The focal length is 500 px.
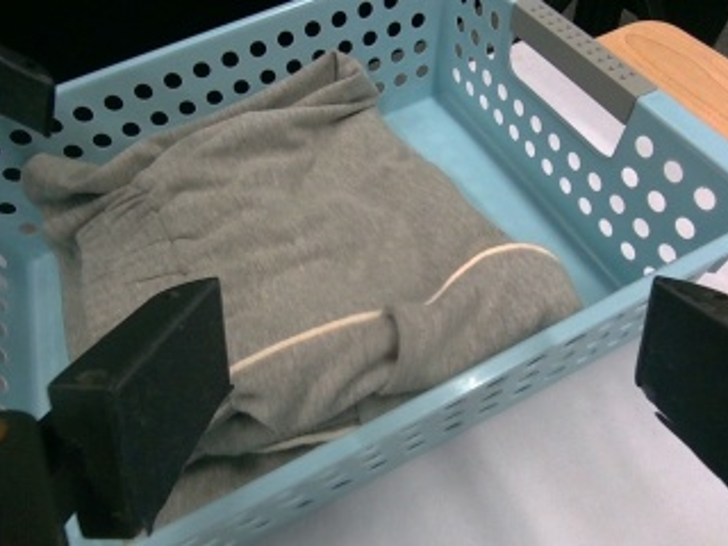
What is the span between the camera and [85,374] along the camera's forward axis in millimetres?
64

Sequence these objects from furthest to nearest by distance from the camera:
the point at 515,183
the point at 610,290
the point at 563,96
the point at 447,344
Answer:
the point at 563,96, the point at 515,183, the point at 610,290, the point at 447,344

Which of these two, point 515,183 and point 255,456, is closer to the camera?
point 255,456

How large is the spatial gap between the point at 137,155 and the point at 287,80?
0.09 metres

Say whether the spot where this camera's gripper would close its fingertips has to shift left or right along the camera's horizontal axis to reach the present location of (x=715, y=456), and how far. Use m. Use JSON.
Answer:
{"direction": "right", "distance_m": 0.041}

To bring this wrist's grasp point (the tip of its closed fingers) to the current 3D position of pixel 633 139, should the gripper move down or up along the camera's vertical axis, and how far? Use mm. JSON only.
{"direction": "up", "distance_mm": 57}

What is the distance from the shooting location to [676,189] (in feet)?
0.57

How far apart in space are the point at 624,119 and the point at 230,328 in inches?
6.75

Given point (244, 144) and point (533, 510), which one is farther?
point (244, 144)

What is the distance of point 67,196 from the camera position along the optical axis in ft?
0.81

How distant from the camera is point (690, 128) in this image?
0.16 m

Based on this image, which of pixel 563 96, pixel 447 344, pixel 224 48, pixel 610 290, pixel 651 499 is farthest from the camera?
pixel 563 96

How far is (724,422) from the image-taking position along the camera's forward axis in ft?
0.23

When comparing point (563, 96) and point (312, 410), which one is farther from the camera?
point (563, 96)

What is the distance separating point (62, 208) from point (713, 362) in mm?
275

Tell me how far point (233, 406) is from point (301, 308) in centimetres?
5.5

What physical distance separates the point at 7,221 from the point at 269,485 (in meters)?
0.23

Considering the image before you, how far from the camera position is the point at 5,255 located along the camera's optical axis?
0.27 meters

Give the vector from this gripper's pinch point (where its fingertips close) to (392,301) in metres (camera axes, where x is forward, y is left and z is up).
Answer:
(0.089, 0.002, -0.005)

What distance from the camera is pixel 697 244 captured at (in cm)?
17.2

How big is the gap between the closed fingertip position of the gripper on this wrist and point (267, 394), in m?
0.06

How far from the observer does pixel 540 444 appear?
19.3 centimetres

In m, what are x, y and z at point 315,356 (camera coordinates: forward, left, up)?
(0.151, 0.015, -0.025)

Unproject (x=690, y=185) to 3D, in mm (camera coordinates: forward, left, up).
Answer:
(166, -114, 31)

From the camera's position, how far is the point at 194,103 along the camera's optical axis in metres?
0.26

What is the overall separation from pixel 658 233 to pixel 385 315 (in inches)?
4.59

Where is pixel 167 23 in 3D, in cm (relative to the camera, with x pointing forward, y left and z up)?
(30.8, 12.1, 15.4)
